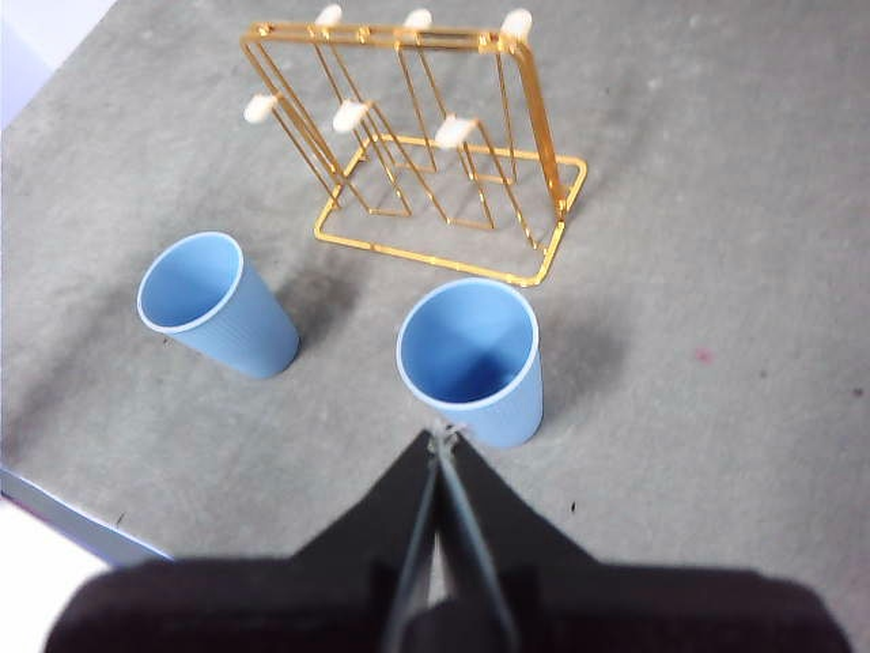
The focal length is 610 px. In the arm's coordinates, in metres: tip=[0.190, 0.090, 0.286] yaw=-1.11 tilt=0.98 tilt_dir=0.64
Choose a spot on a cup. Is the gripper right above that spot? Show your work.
Cup: pixel (473, 357)
Spot straight below the gripper: (566, 625)
Error right in the picture ≈ -0.041 m
Error up in the picture ≈ 0.159 m
Picture right, in the arm's axes = (cos(yaw), sin(yaw)) = (cos(-1.11), sin(-1.11)) = (0.445, -0.896)
Picture up, in the arm's axes = (-sin(yaw), cos(yaw)) = (0.896, 0.445)
Move = error right * picture right + error up * picture up = -0.041 * (0.445, -0.896) + 0.159 * (0.896, 0.445) = (0.124, 0.107) m
Target = tip + move = (0.190, 0.090) + (0.124, 0.107) = (0.314, 0.197) m
Distance to move = sqrt(0.124^2 + 0.107^2) = 0.164 m
Lined up (within 0.02 m)? 0.164 >= 0.02, so no
